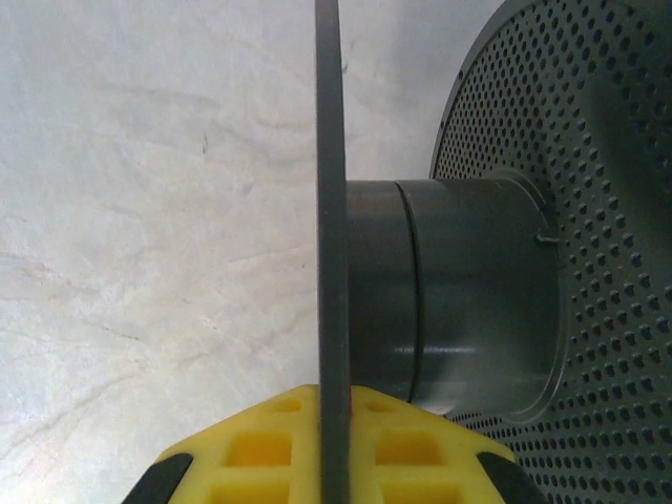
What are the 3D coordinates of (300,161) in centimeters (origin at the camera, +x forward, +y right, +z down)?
(29.4, -2.1, -6.6)

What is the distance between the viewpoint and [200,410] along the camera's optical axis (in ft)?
0.934

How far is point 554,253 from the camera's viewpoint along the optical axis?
107mm

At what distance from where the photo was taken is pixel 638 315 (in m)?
0.083

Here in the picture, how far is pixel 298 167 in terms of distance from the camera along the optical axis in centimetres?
29.4

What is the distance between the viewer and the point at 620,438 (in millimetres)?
87

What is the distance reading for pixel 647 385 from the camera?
0.080 m

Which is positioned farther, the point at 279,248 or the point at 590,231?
the point at 279,248

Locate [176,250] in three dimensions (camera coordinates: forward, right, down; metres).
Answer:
(0.283, -0.105, -0.002)

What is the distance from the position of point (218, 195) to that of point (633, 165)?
248mm

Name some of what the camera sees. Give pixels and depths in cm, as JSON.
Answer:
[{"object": "grey hub", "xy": [462, 294], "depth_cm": 10.5}]

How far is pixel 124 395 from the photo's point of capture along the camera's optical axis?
27.8cm

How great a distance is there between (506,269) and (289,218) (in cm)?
20.3

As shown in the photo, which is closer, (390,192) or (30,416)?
(390,192)

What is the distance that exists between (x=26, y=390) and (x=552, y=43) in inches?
13.37

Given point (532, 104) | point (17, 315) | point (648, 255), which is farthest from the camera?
point (17, 315)

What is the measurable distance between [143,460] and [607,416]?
0.288 meters

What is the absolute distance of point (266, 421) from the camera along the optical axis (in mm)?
74
